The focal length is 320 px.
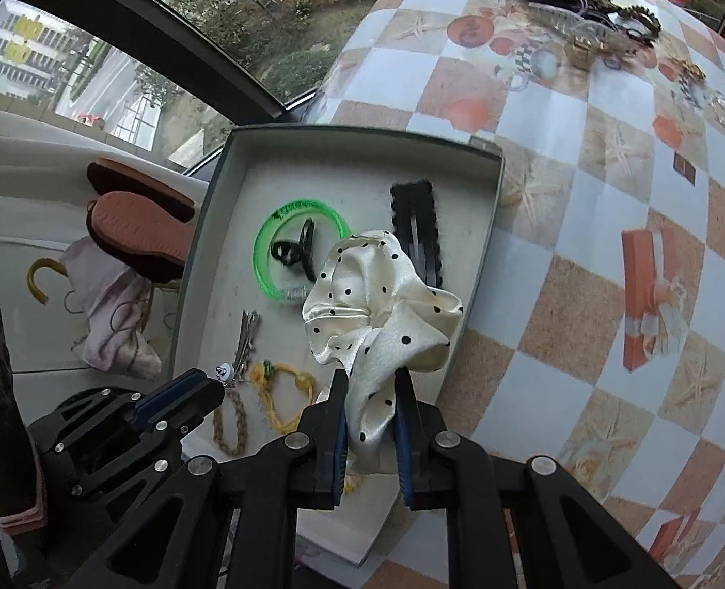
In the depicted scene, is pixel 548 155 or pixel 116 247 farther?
pixel 116 247

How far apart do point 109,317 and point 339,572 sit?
1.679 feet

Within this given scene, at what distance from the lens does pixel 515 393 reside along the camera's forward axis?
17.8cm

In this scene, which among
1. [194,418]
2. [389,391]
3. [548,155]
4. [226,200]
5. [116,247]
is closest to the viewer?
[389,391]

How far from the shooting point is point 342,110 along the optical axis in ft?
0.752

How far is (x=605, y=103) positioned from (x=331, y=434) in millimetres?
284

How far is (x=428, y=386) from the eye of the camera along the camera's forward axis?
194mm

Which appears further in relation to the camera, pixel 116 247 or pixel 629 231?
pixel 116 247

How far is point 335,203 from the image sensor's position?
22.2cm

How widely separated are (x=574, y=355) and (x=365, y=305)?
0.143 meters

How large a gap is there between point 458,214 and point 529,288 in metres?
0.065

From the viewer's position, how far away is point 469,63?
196 millimetres

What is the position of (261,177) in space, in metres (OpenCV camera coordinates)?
(-0.086, -0.099, 0.248)

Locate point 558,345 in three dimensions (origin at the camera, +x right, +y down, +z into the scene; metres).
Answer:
(0.123, 0.032, 0.171)

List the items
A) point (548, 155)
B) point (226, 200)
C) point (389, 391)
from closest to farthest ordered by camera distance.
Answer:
point (389, 391), point (548, 155), point (226, 200)

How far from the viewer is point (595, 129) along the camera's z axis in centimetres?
16.4

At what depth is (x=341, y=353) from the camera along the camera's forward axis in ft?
0.375

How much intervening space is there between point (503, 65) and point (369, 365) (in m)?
0.251

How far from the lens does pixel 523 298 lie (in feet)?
0.593

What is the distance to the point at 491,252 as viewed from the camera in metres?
0.189

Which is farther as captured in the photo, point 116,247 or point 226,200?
point 116,247

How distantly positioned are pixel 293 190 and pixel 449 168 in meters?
0.119

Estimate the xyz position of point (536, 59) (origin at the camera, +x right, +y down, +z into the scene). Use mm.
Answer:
(141, -194, 178)
